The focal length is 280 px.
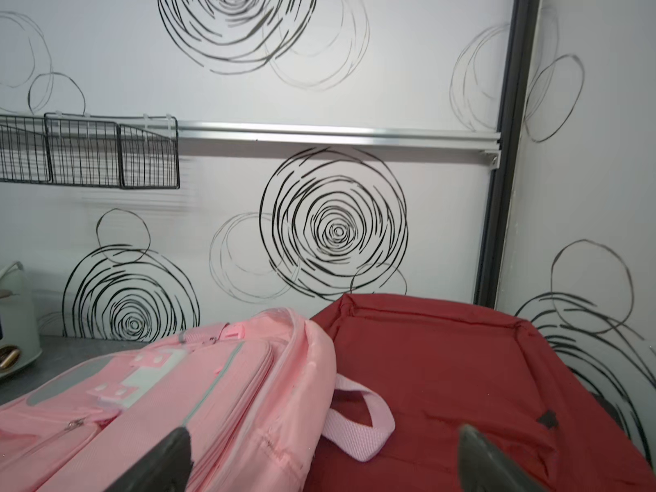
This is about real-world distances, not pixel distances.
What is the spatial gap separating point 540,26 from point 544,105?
0.429 feet

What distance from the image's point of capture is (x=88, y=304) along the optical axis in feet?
2.093

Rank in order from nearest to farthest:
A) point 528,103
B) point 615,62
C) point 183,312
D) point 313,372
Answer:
point 313,372 → point 615,62 → point 528,103 → point 183,312

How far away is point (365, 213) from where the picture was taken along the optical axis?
59.7 cm

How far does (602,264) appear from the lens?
13.39 inches

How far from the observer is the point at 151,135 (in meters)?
0.553

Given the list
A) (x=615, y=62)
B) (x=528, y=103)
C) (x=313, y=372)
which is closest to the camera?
(x=313, y=372)

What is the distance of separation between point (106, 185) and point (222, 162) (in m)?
0.249

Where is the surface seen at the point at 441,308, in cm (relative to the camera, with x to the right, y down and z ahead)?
(17.6, 9.0, 42.7)

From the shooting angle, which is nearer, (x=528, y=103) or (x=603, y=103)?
(x=603, y=103)

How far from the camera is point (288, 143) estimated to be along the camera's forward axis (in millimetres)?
579

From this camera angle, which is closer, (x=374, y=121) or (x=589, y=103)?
(x=589, y=103)

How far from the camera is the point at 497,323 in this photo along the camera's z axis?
38.2 centimetres

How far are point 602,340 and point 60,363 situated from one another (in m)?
0.834

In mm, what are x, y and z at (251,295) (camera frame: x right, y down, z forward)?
(-178, 107, 634)

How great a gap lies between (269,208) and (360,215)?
0.199m

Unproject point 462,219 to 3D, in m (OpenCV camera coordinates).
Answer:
(0.284, -0.051, 0.583)

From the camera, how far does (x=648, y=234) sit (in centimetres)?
29.1

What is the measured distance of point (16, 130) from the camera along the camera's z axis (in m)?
0.558

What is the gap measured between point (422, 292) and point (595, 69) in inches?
16.79

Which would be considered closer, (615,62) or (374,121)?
(615,62)

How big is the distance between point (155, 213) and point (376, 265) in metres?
0.504

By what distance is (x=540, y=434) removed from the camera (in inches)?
9.00
